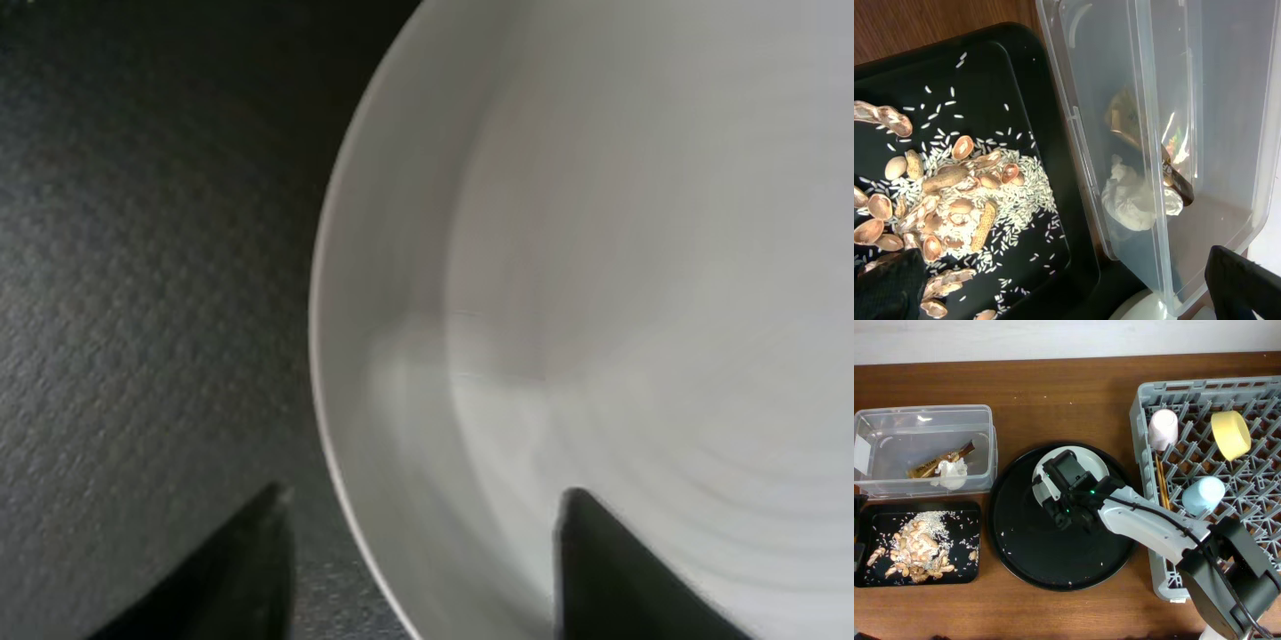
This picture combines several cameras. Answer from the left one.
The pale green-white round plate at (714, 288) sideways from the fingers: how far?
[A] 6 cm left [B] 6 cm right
[B] 6 cm right

